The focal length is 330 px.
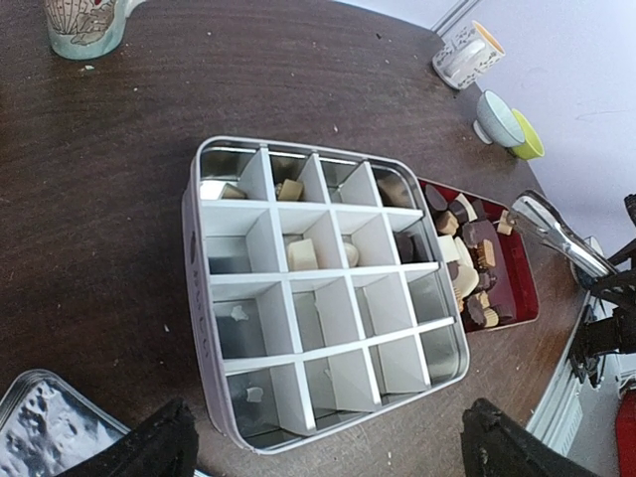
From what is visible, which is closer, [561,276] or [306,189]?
[306,189]

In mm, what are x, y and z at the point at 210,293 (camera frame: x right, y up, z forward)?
(-57, -22, 156)

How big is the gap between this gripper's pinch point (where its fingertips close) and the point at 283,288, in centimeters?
9.7

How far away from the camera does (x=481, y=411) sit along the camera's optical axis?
8.2cm

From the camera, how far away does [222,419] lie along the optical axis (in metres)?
0.151

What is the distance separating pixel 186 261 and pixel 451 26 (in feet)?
2.825

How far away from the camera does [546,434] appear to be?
338mm

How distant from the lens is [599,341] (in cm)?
44.2

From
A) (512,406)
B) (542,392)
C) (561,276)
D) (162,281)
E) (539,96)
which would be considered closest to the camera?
(162,281)

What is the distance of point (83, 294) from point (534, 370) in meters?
0.489

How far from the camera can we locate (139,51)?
247 millimetres

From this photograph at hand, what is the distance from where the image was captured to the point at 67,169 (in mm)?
184

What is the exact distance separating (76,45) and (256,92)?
7.14 inches

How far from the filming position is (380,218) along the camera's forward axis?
24.6 centimetres

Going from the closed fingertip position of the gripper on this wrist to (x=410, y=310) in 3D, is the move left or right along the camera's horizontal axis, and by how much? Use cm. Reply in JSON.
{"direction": "right", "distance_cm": 5.7}

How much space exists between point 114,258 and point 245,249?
0.092 metres

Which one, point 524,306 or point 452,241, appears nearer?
point 452,241

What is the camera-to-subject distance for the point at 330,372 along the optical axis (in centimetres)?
22.3

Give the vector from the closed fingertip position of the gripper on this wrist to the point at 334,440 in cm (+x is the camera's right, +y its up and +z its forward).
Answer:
(0.5, -8.5, 11.9)

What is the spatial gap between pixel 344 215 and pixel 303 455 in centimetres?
17.0

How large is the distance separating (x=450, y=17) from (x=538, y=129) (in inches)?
14.09

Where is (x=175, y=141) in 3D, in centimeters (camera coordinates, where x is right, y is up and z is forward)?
(-11.9, 8.4, 23.6)

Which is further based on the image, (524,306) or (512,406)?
(524,306)

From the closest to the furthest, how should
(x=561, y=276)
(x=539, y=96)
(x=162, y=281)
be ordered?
1. (x=162, y=281)
2. (x=561, y=276)
3. (x=539, y=96)

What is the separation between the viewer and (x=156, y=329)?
0.184 meters

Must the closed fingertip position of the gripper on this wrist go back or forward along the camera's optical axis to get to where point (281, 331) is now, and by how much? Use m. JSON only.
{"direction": "forward", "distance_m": 0.093}

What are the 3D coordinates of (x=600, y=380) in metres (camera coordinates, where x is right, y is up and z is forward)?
(0.549, -0.264, 0.477)
